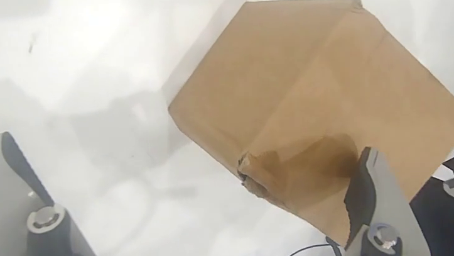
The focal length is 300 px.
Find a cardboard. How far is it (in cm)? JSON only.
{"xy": [300, 85], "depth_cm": 10.9}
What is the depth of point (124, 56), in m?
0.157
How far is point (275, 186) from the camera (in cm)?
11.6
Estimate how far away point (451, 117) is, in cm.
12.7
